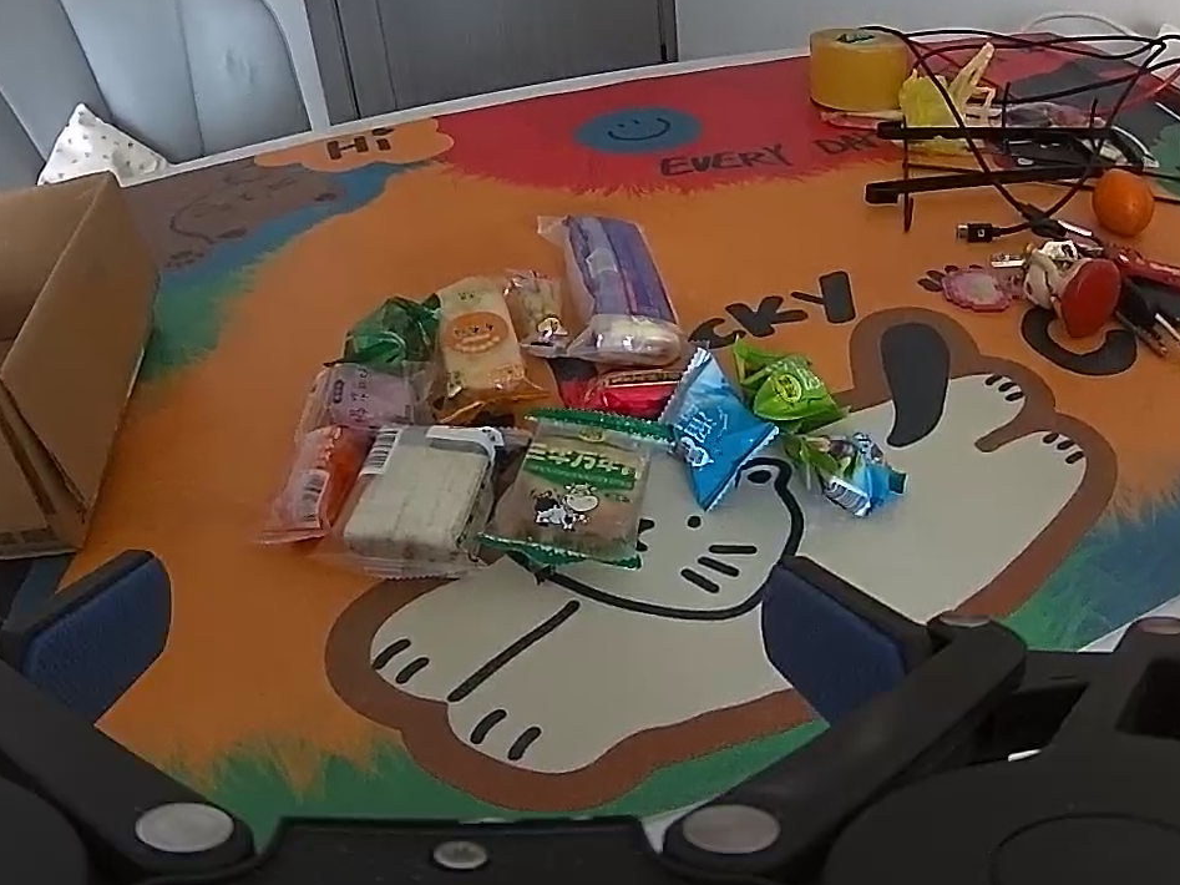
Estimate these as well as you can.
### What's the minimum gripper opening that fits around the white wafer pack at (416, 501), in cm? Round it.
Approx. 5 cm.

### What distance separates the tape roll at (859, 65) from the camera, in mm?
Approx. 647 mm.

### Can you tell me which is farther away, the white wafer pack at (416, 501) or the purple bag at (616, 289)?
The purple bag.

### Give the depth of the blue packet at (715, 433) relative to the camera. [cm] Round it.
Approx. 36 cm.

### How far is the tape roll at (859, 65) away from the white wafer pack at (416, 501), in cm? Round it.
Approx. 51 cm.

